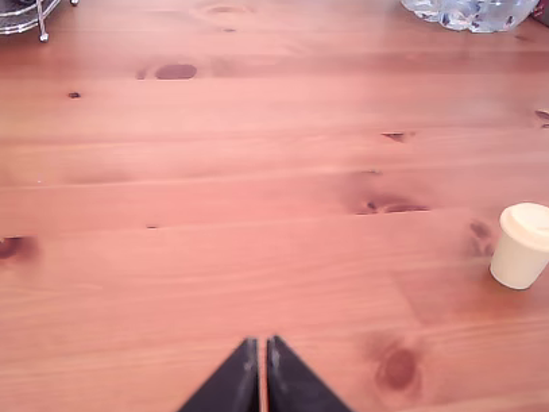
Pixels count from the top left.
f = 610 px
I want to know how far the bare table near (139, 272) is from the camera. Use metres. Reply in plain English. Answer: Maybe 0.336 m.
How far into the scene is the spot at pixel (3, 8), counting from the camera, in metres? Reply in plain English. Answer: 0.531 m or so.
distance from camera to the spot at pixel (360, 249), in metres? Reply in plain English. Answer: It's roughly 0.375 m from the lens.
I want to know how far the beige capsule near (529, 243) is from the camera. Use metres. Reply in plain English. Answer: It's 0.338 m away.
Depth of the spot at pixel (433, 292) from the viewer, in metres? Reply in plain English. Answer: Its depth is about 0.354 m.
